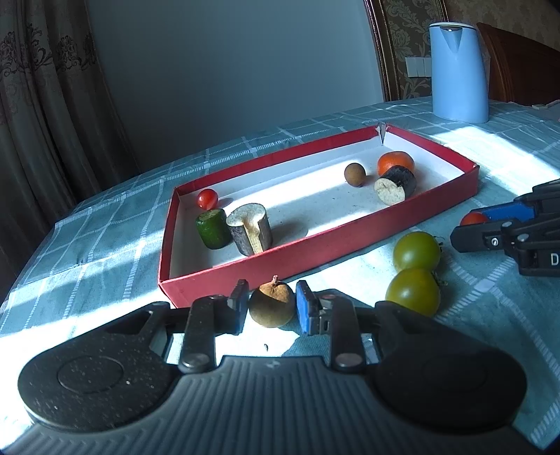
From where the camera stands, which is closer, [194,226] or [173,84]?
[194,226]

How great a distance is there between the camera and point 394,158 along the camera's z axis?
0.254 meters

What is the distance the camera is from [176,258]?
229 mm

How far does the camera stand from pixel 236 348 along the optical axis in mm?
152

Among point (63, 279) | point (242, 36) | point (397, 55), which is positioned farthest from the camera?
point (242, 36)

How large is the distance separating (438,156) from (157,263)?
0.342 metres

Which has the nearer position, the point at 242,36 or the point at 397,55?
the point at 397,55

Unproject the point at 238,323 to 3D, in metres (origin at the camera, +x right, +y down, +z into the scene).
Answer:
(-0.015, 0.044, 0.108)

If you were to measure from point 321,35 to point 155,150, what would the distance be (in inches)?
36.62

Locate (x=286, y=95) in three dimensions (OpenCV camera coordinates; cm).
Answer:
(5.7, -55.1, 103.6)

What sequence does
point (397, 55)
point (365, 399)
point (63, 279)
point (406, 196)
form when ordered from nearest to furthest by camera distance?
point (365, 399), point (406, 196), point (63, 279), point (397, 55)

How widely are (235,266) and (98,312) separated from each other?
157mm

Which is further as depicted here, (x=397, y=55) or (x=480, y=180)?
(x=397, y=55)

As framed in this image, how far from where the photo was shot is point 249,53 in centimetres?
93.4

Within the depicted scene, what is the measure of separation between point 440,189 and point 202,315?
20.7 cm

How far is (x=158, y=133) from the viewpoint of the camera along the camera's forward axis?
1.115 metres

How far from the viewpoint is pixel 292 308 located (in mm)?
145

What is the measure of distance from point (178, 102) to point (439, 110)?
103.3 centimetres

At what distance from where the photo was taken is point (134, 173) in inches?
46.51

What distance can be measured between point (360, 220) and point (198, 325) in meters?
0.139

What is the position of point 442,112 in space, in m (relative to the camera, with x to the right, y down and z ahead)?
(0.383, -0.250, 0.463)

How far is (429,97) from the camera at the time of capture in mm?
674

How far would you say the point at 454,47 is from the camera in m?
0.350
